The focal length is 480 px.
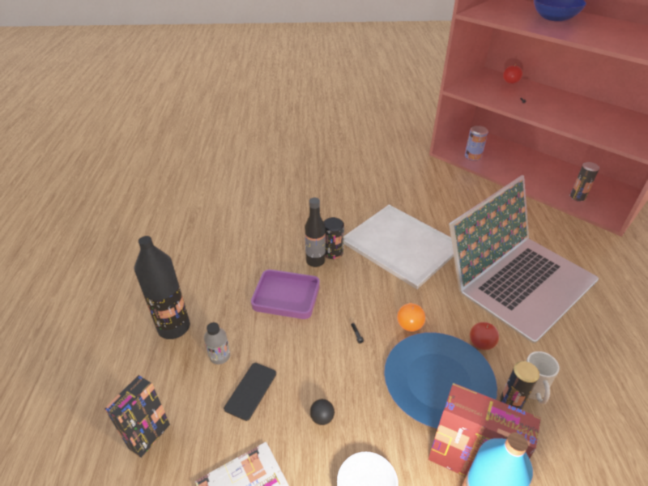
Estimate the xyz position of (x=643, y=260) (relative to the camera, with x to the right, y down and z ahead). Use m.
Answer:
(0.991, 0.054, 1.480)

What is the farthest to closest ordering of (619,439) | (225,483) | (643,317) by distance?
(643,317), (619,439), (225,483)

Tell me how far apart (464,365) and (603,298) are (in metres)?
0.503

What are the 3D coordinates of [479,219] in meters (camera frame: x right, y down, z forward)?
(0.443, -0.066, 1.355)

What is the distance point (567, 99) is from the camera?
66.95 inches

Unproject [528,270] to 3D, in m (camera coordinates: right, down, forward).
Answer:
(0.612, 0.084, 1.428)

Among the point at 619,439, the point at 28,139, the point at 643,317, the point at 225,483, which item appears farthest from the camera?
the point at 28,139

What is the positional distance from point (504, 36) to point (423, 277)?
3.416ft

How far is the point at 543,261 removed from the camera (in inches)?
57.50

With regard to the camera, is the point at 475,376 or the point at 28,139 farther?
the point at 28,139

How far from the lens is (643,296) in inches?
53.93

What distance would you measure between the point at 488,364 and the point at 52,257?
132.0 centimetres

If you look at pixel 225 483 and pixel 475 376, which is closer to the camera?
pixel 225 483

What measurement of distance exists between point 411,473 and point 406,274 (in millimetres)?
582

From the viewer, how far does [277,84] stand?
8.063 ft

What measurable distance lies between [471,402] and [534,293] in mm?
586

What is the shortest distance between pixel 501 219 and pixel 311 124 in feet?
3.394

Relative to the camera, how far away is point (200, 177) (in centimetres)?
182.3

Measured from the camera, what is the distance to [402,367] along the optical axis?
1184 millimetres

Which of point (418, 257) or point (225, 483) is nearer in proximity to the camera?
point (225, 483)

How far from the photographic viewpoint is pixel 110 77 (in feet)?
8.301

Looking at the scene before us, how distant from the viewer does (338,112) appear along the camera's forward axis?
87.67 inches

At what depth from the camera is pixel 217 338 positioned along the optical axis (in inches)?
45.17
